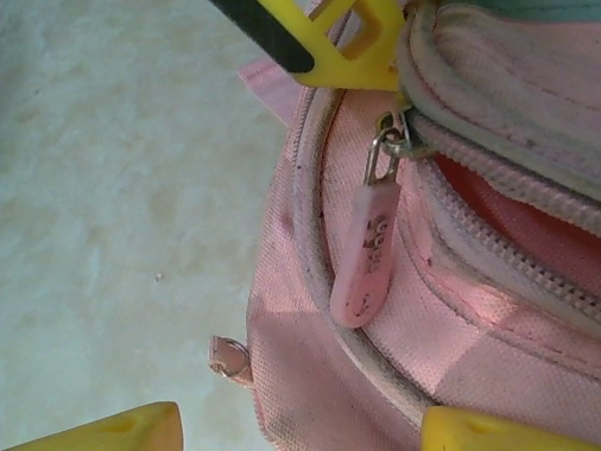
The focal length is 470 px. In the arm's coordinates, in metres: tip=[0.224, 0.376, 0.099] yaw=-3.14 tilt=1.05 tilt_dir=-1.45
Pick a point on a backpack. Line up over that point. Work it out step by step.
Backpack: at (494, 315)
Where the gripper would land: (315, 435)
Offset right in the picture ≈ 0.037 m
Offset up in the picture ≈ 0.014 m
Picture right, in the arm's axes = (cos(yaw), sin(yaw)) = (cos(-3.14), sin(-3.14)) = (-1.000, -0.002)
Picture up, in the arm's axes = (-sin(yaw), cos(yaw)) = (0.002, -1.000)
Move = offset right · picture right + offset up · picture up = 0.037 · (-1.000, -0.002) + 0.014 · (0.002, -1.000) = (-0.037, -0.014) m
New position = tip + move = (0.224, 0.376) + (-0.037, -0.014) = (0.187, 0.362) m
Length of the move = √((-0.037)² + (-0.014)²) = 0.040 m
Lined up already (within 0.02 m)? 0.040 ≥ 0.02, so no
